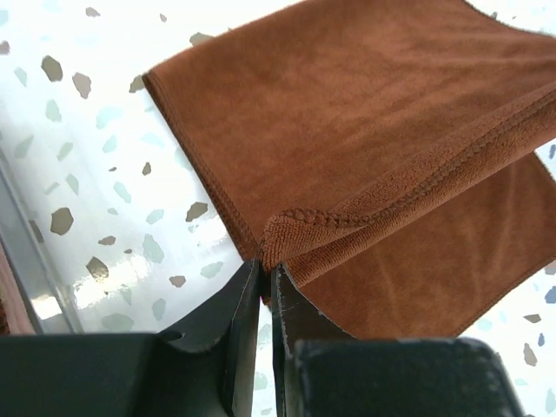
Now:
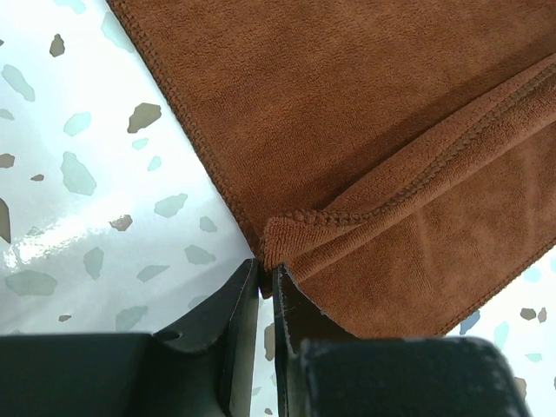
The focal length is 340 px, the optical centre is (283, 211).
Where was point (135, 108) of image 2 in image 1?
[191, 205]
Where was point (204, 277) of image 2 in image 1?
hidden
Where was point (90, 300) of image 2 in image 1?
hidden
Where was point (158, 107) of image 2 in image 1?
[206, 204]
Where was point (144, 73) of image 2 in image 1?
[198, 183]
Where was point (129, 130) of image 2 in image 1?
[187, 220]
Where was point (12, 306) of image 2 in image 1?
hidden
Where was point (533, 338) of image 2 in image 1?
hidden
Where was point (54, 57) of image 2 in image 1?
[144, 175]
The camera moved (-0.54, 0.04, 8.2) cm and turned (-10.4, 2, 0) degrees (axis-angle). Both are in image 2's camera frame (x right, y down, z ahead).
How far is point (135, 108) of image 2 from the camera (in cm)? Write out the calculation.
Match in image 1: (191, 205)
Lens distortion: small
Corrected for the turn = (191, 205) rotated by (10.4, -2, 0) degrees = (176, 142)
Shift in x = 176 - 135 = 41 px
Pixels from centre = 176 - 283 = -107 px
Depth = (focal length × move right - pixels from centre × move ahead) / shift = (340 × (-0.54) - (-107) × 8.2) / 41 = (-183.6 - (-877.4)) / 41 = 693.8 / 41 = 16.9 cm
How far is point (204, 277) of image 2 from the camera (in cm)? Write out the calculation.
Match in image 1: hidden, so can't triangulate
Depth ≈ 17.4 cm
